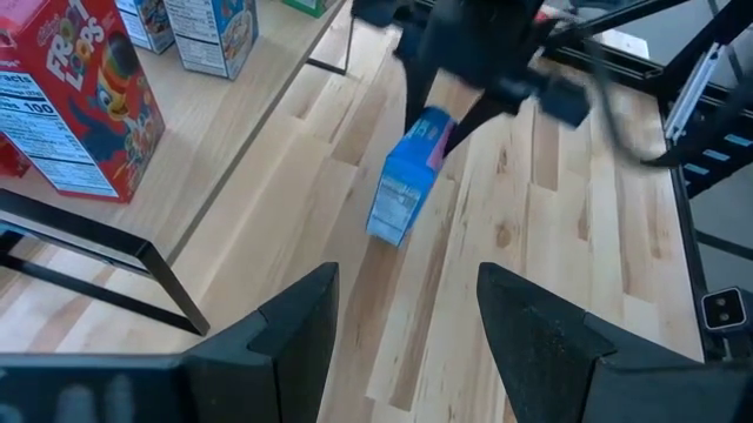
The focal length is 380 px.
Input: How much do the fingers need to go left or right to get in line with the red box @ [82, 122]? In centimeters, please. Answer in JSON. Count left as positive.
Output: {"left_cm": 16.3}
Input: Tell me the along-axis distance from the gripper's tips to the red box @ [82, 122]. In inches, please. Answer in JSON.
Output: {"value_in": 4.0}
